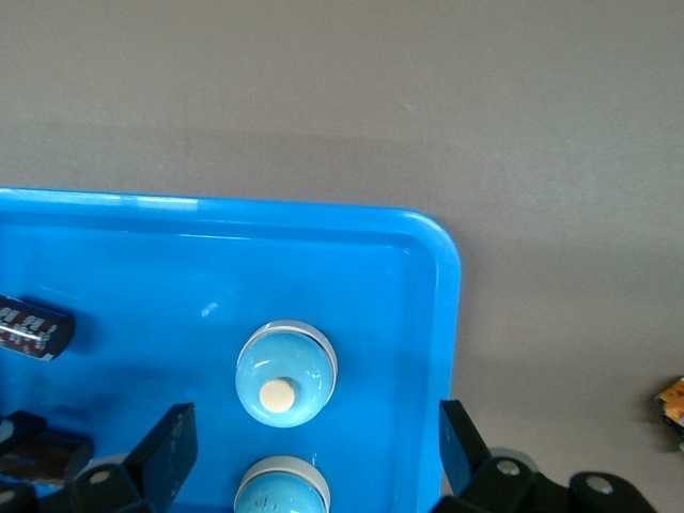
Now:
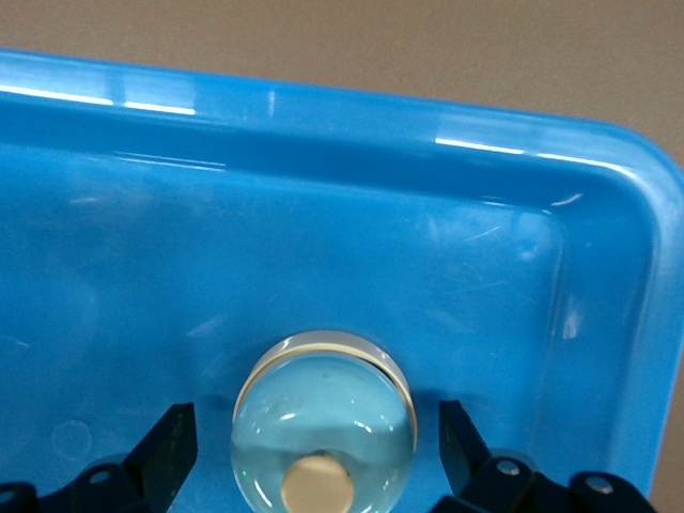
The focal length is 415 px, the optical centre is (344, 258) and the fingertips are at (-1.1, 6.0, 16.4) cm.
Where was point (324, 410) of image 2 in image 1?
[282, 359]
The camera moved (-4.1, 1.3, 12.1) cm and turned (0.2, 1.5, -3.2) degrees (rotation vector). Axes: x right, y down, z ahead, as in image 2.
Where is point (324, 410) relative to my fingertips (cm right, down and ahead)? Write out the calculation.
In image 1: (282, 359)
Lens distortion: small
Without the rotation = (282, 359) rotated by (-0.2, -1.5, 3.2) degrees = (265, 357)
Parallax in x = 265 − 324 = -59 px
Pixels from centre = 265 − 344 = -79 px
Depth = (focal length × move right − pixels from centre × move ahead) / parallax = (415 × (-4.1) − (-79) × 12.1) / (-59) = (-1701.5 − (-955.9)) / (-59) = -745.6 / (-59) = 12.6 cm
Right of the camera = (x − centre x) × depth / focal length = (324 − 344) × 12.6 / 415 = -0.6 cm
Down from the camera = (y − centre y) × depth / focal length = (410 − 258) × 12.6 / 415 = 4.6 cm
From the fingertips = (right, down, depth) − fingertips = (-0.6, 4.6, 12.6) − (-1.1, 6.0, 16.4) = (0.5, -1.4, -3.8) cm
Between the fingers? maybe
